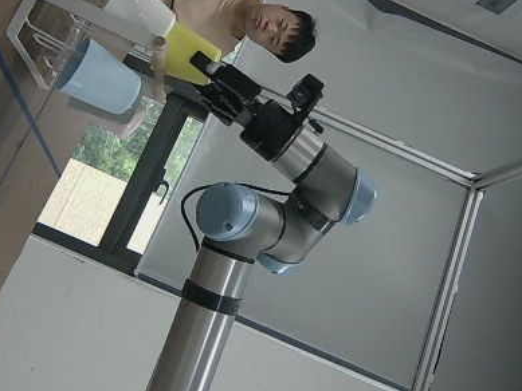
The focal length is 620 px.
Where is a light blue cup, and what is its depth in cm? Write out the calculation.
Pixel: (94, 78)
Opposite edges: (70, 61), (134, 102)
Apparent size = sqrt((134 - 70)**2 + (102 - 61)**2) = 76 px
Physical size ~ 9.1 cm
Distance from the camera = focal length * physical size / apparent size = 620 * 9.1 / 76 = 74.2 cm
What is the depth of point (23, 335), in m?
2.26
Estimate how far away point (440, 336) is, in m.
1.39
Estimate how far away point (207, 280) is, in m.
0.78
